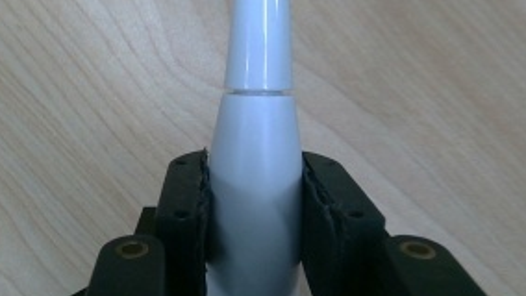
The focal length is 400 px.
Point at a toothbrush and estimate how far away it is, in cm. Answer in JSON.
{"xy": [254, 148], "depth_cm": 8.1}
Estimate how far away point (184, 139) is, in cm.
14.7
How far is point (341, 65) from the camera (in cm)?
14.7
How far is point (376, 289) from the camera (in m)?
0.07
